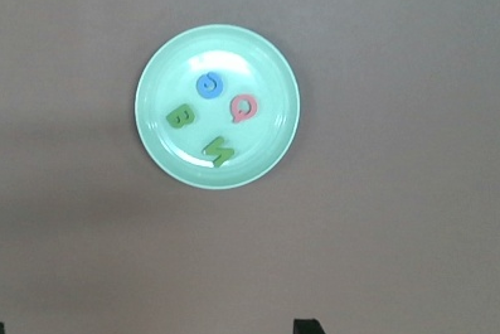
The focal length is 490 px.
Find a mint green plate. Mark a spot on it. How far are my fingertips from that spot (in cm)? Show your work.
Where the fingertips would meet: at (149, 329), depth: about 16.4 cm
Mint green plate: at (217, 102), depth: about 60.7 cm
Forward = object depth - fingertip depth = 60.7 - 16.4 = 44.3 cm
Right of the fingertips: about 5.5 cm
Down from the fingertips: about -12.1 cm
Total distance = sqrt(forward^2 + right^2 + down^2) = sqrt(44.3^2 + 5.5^2 + (-12.1)^2) = 46.3 cm
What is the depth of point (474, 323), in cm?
65.2
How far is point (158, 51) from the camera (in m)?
0.57
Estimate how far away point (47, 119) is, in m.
0.62
